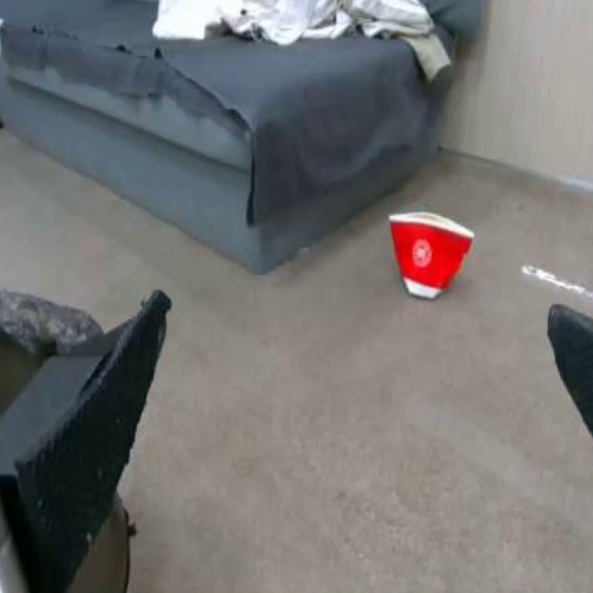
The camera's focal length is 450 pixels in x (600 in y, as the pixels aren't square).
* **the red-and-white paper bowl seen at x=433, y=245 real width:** 12.9 centimetres
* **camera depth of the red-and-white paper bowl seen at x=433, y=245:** 80.3 centimetres
